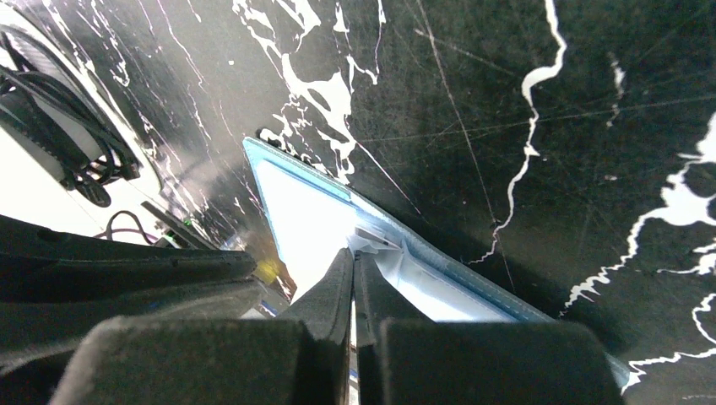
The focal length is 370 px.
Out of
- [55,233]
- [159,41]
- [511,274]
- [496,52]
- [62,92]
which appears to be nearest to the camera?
[496,52]

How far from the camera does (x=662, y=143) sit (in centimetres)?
6.3

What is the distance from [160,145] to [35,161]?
14.4 centimetres

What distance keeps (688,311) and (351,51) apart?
101 mm

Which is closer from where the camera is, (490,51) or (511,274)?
(490,51)

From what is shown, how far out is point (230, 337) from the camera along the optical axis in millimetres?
32

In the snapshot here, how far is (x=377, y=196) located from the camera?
0.13m

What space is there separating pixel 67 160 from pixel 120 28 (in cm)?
20.3

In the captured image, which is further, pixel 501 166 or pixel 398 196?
pixel 398 196

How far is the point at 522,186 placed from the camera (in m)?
0.09

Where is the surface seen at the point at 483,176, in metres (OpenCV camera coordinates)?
(0.032, -0.008, 0.094)

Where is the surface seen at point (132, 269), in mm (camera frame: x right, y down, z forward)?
(-91, 26, 146)

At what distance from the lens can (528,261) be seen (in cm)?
10.4

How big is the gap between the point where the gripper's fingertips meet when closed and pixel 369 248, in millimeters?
7

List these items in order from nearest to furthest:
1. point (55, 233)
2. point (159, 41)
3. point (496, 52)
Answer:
point (496, 52), point (55, 233), point (159, 41)

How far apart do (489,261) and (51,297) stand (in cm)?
15.5

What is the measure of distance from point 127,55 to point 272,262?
165mm

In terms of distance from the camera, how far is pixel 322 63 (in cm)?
10.4

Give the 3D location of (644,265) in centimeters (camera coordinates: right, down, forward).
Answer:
(6.4, 1.3, 8.2)

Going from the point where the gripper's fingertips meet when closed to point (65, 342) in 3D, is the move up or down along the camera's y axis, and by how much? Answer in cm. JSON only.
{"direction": "down", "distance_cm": 2.4}

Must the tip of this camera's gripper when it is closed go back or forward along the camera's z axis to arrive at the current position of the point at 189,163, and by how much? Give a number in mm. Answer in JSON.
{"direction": "forward", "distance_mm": 103}

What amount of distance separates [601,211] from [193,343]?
0.274ft

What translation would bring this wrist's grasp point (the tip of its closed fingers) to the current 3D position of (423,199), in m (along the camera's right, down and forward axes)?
(0.022, -0.021, -0.033)

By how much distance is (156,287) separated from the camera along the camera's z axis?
0.500ft

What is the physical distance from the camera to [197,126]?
196mm

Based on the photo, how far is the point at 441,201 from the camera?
11.1 cm

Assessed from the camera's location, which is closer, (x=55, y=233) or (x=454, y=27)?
(x=454, y=27)
